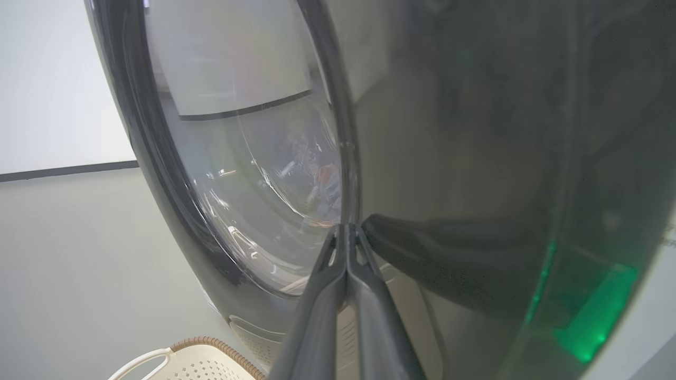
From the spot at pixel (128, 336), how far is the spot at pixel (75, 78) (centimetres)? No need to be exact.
about 131 cm

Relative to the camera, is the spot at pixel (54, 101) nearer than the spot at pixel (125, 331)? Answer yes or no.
no

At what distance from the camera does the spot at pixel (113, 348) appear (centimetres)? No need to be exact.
about 49 cm

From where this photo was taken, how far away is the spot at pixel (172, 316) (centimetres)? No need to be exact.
about 56 cm

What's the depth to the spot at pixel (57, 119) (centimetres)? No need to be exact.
about 121 cm

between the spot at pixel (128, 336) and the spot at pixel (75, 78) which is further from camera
the spot at pixel (75, 78)

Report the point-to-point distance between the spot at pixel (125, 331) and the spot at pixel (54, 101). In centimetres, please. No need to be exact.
about 135 cm

